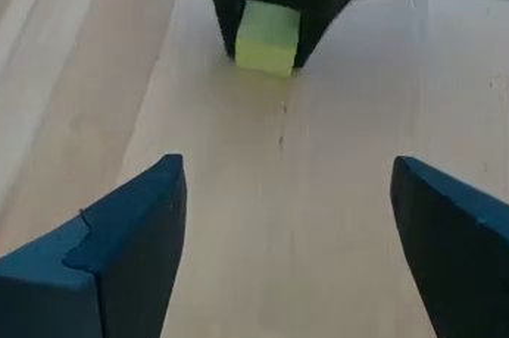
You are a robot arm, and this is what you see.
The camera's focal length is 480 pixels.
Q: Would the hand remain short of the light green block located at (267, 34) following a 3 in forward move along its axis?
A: yes
